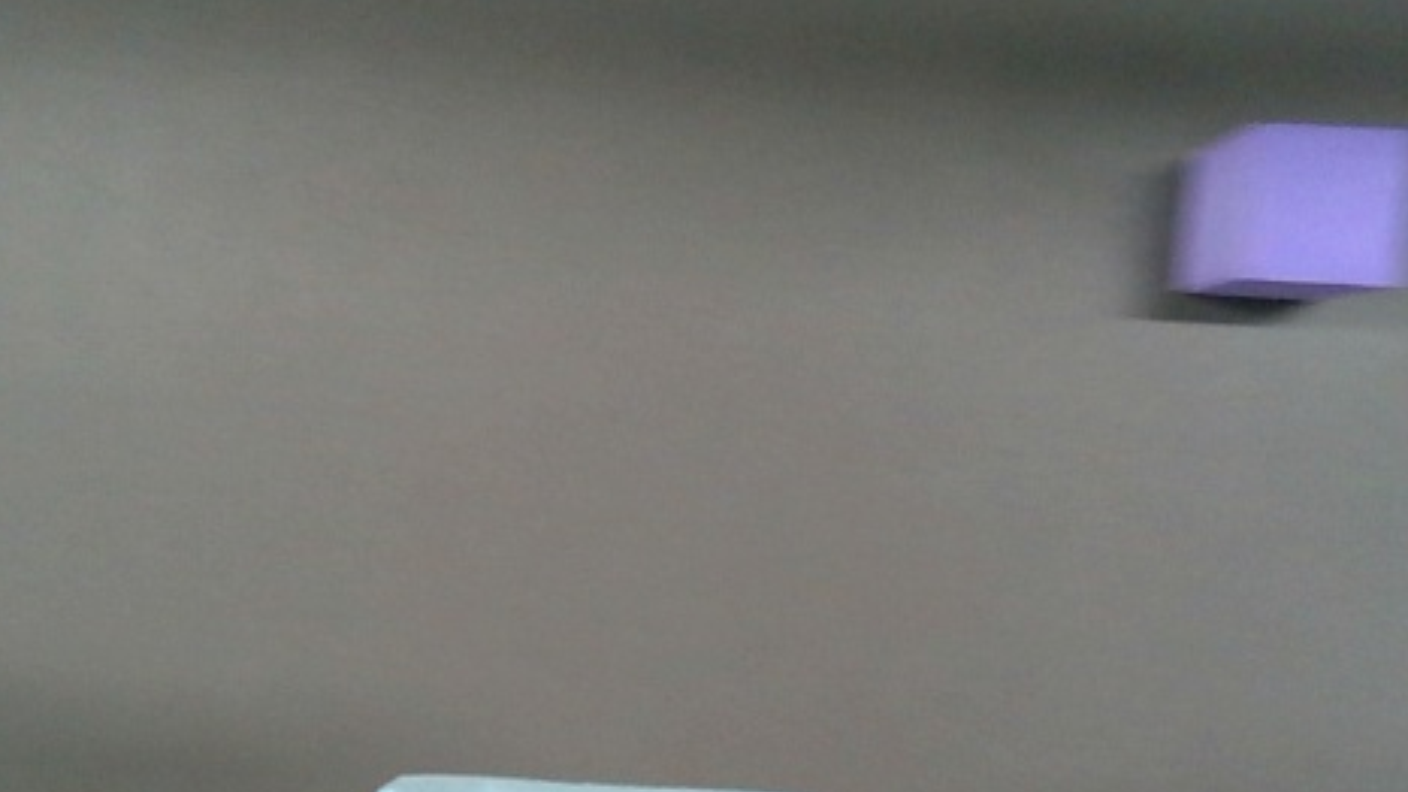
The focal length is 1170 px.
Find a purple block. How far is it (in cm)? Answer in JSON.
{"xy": [1297, 210], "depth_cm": 45.2}
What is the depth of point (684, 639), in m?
0.548
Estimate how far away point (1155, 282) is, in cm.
51.4
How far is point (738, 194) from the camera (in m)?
0.520
